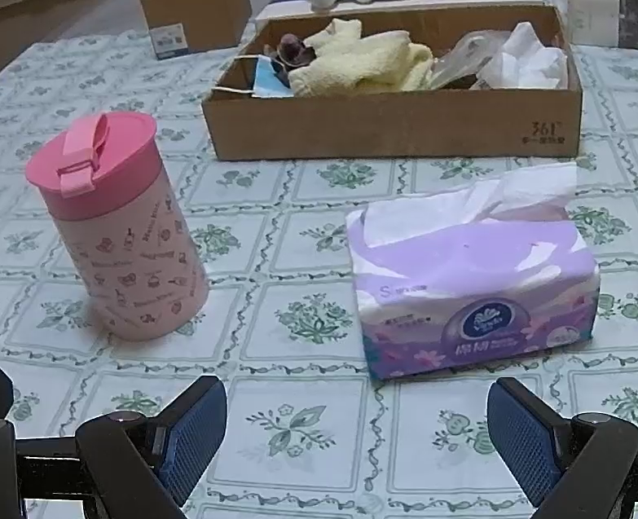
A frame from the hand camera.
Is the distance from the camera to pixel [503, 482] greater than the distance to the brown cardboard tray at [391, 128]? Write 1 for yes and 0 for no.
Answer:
0
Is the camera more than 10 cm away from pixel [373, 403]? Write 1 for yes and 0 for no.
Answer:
1
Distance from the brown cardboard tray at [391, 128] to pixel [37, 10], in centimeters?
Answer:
165.6
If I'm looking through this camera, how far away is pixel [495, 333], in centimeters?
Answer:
32.4
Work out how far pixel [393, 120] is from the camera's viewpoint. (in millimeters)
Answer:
504
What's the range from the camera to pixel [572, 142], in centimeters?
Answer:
47.8
